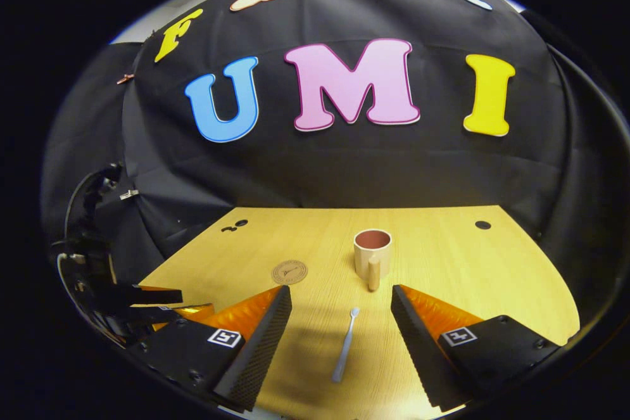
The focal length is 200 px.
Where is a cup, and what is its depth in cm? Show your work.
Position in the image: (371, 253)
Edges: (354, 260), (388, 260)
Apparent span = 388 - 354 = 34 px
Real span ≈ 6.6 cm
Distance = focal length · real span / apparent span = 200 · 6.6 / 34 = 38.8 cm
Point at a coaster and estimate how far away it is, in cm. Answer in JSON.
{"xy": [290, 272], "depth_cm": 44.2}
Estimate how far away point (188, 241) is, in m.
0.74
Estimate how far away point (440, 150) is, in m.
0.53
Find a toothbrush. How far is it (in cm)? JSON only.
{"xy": [347, 343], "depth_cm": 24.7}
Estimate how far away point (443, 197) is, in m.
0.62
